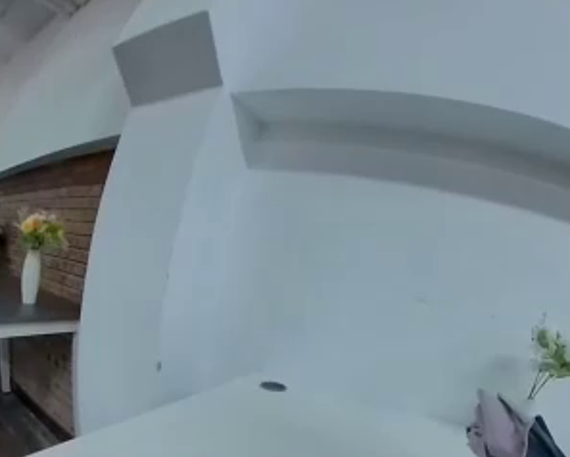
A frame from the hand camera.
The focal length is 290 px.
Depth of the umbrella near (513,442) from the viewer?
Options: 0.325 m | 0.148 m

0.148 m

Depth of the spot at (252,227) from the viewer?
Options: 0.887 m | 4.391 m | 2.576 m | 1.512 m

0.887 m

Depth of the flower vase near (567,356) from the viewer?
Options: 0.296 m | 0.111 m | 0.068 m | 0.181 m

0.296 m

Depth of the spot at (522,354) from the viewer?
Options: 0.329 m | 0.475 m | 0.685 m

0.475 m

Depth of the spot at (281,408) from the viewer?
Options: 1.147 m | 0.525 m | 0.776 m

0.525 m

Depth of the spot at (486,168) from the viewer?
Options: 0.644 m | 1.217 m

0.644 m

